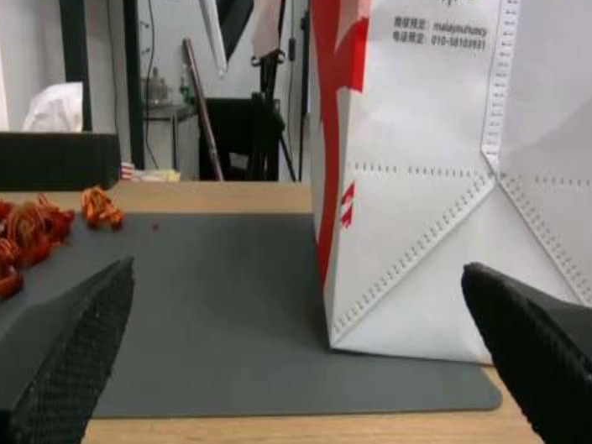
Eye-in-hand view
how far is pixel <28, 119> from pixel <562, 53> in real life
About 82.9 centimeters
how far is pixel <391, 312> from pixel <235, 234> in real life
About 28.1 centimeters
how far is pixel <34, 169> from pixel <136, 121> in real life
About 71.6 centimeters
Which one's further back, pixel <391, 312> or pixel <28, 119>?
Pixel <28, 119>
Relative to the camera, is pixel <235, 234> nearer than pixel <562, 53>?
No
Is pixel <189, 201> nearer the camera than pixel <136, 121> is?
Yes
